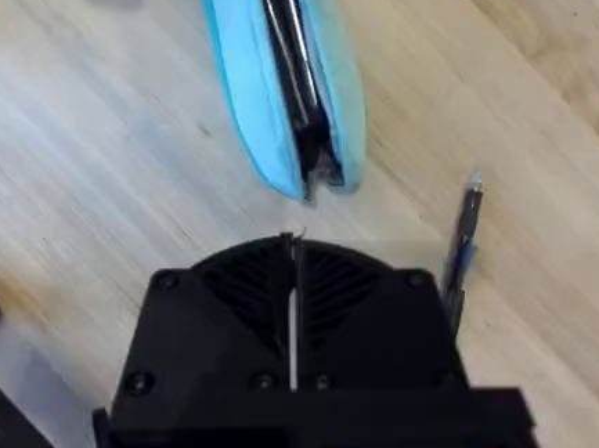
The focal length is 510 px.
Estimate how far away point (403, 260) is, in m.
0.375
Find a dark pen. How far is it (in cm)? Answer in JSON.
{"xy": [462, 252], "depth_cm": 36.9}
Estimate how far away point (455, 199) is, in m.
0.377
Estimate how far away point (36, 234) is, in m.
0.372
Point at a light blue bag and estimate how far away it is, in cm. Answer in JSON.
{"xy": [287, 62], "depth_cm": 29.9}
